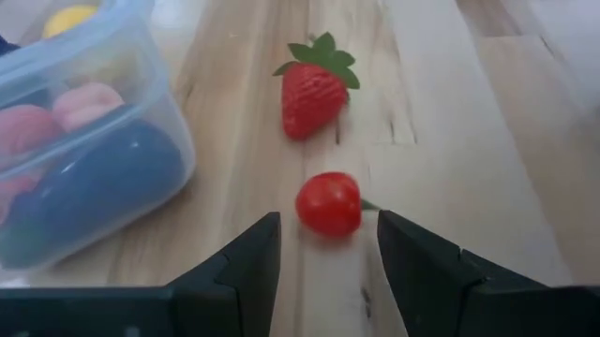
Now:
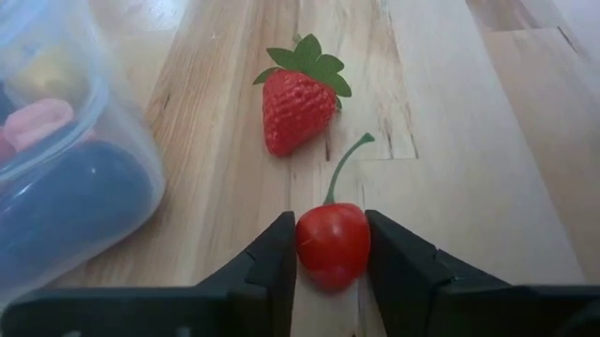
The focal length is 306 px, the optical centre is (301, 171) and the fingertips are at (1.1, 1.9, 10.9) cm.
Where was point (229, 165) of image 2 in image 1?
[250, 146]
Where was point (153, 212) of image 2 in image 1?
[184, 184]
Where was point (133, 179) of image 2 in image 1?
[169, 156]
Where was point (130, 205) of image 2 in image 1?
[165, 178]
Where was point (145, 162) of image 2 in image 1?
[181, 142]
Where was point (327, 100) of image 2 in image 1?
[340, 90]
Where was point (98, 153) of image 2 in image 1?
[141, 133]
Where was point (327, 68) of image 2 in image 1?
[340, 62]
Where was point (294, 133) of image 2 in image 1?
[310, 118]
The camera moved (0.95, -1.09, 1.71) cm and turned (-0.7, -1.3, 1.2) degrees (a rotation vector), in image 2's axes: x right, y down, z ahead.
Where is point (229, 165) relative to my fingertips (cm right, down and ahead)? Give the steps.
Match in image 1: (250, 146)
Lens distortion: small
With the camera's turn undone = (250, 146) rotated by (0.7, 1.3, -1.2) degrees = (257, 143)
Shift in x = 257 − 229 = 28 px
Pixels from centre = 257 − 301 = -44 px
Depth = (focal length × move right − pixels from centre × move ahead) / shift = (306 × 0.95 − (-44) × 1.71) / 28 = (290.7 − (-75.24)) / 28 = 365.94 / 28 = 13.1 cm
Right of the camera = (x − centre x) × depth / focal length = (229 − 301) × 13.1 / 306 = -3.1 cm
Down from the camera = (y − centre y) × depth / focal length = (165 − 171) × 13.1 / 306 = -0.3 cm
From the fingertips = (right, down, depth) − fingertips = (-3.1, -0.3, 13.1) − (1.1, 1.9, 10.9) = (-4.2, -2.2, 2.2) cm
Between the fingers? no
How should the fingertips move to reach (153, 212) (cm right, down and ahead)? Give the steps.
Match in image 1: (184, 184)
Lens distortion: small
With the camera's turn undone = (184, 184) rotated by (0.7, 1.3, -1.2) degrees = (192, 183)
Shift in x = 192 − 153 = 39 px
Pixels from centre = 192 − 301 = -109 px
Depth = (focal length × move right − pixels from centre × move ahead) / shift = (306 × 0.95 − (-109) × 1.71) / 39 = (290.7 − (-186.39)) / 39 = 477.09 / 39 = 12.2 cm
Right of the camera = (x − centre x) × depth / focal length = (153 − 301) × 12.2 / 306 = -5.9 cm
Down from the camera = (y − centre y) × depth / focal length = (212 − 171) × 12.2 / 306 = 1.6 cm
From the fingertips = (right, down, depth) − fingertips = (-5.9, 1.6, 12.2) − (1.1, 1.9, 10.9) = (-7.0, -0.3, 1.3) cm
Between the fingers? no
